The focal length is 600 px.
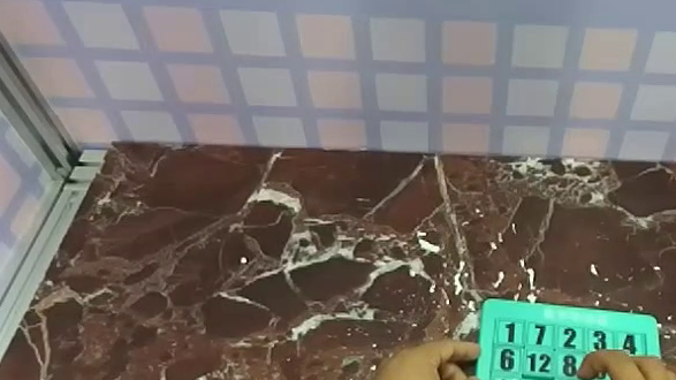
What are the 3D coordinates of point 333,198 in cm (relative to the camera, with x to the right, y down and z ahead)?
(-0.5, 1.1, 75.2)

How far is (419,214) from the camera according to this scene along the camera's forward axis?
2.368 ft

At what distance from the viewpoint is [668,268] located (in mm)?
618

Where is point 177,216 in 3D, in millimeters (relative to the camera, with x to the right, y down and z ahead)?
(-176, 33, 758)

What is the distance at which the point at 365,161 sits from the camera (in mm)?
788

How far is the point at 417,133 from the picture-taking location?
783 millimetres

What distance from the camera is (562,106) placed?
71.5 centimetres

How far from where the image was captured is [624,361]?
47.4 centimetres

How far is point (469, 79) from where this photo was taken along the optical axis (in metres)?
0.71

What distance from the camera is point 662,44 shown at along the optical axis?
636mm

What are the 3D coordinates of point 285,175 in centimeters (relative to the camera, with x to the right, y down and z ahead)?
(-6.1, -1.6, 79.1)

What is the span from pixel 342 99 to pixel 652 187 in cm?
39.8

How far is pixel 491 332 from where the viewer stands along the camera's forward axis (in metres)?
0.59
